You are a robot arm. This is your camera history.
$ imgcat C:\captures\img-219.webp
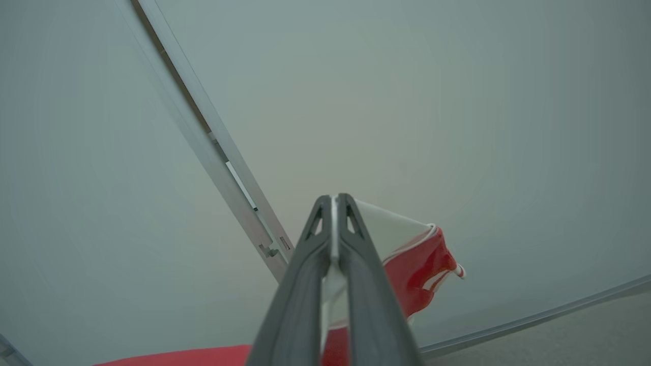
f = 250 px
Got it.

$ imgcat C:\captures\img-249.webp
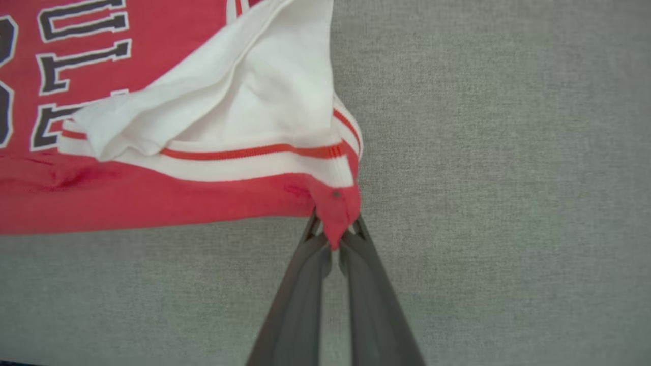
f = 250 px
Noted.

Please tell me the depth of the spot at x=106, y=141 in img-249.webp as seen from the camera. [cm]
10.1

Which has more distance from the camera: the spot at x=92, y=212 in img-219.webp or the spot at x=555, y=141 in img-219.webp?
spot at x=92, y=212 in img-219.webp

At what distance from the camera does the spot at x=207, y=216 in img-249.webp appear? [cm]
11.6

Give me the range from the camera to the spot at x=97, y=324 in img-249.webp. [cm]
15.1

